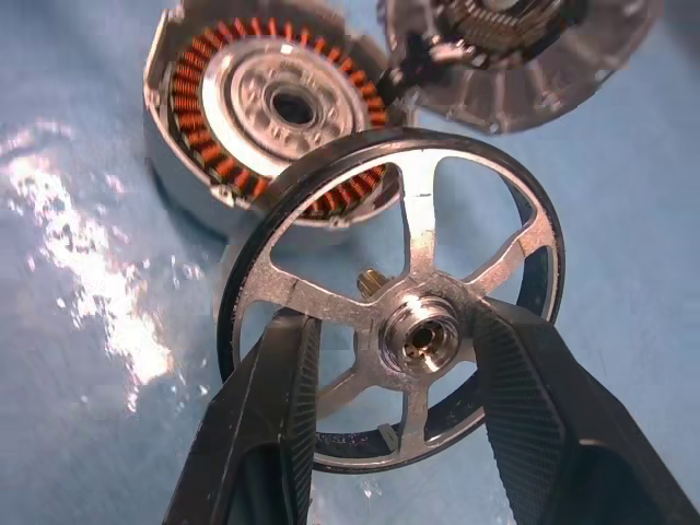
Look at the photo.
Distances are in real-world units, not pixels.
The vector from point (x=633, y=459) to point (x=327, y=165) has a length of 7 cm.
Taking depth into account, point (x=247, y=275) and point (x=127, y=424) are 8 cm apart.
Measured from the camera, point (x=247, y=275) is 8 cm away.
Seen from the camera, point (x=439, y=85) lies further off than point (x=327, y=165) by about 7 cm.
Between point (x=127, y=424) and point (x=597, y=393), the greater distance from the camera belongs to point (x=127, y=424).
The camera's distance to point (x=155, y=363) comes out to 14 cm.
